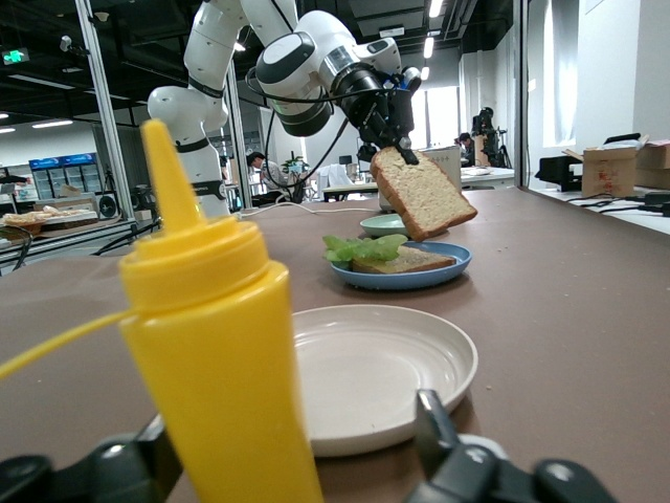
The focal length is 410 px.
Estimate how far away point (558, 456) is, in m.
0.21
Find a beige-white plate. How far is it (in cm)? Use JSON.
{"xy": [366, 356], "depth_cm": 33.0}
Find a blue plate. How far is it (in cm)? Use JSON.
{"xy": [424, 278], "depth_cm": 49.0}
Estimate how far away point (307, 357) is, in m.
0.34
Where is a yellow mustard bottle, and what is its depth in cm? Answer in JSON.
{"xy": [207, 330], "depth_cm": 11.2}
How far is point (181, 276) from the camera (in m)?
0.11
